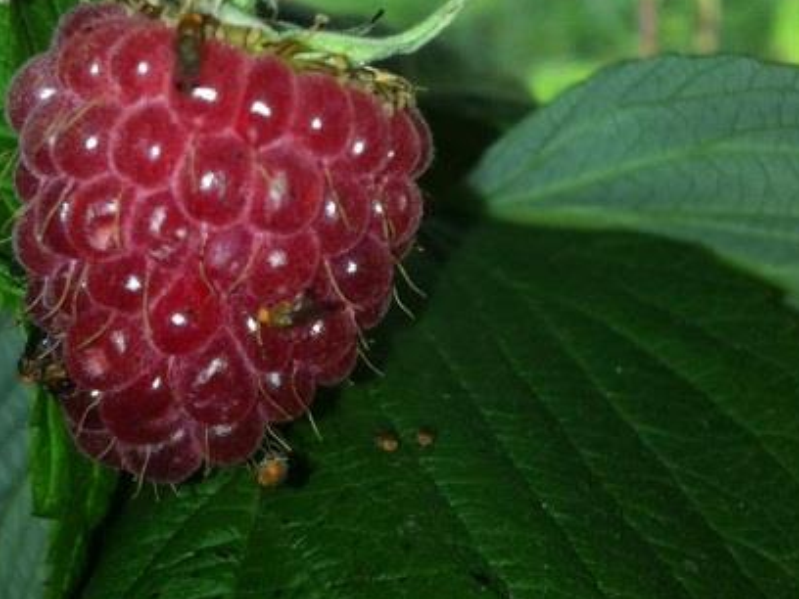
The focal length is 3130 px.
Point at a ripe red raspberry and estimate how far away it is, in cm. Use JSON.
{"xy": [200, 233], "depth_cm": 14.0}
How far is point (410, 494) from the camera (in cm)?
15.4
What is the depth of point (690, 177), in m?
0.194
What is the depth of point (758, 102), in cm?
19.2
